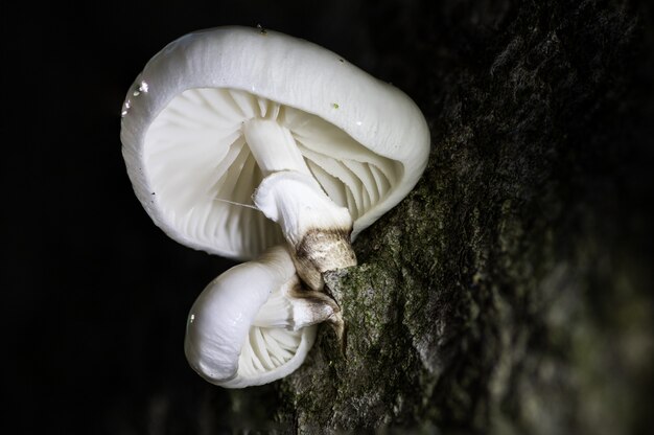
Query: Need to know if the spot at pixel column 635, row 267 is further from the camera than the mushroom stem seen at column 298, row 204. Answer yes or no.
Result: No.
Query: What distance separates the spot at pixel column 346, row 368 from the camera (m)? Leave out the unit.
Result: 0.152
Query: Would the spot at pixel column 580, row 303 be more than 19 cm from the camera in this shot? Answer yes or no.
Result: No.
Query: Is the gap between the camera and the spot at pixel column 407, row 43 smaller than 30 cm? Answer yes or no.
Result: Yes.
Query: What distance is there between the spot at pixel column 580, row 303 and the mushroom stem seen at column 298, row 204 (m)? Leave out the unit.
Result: 0.058
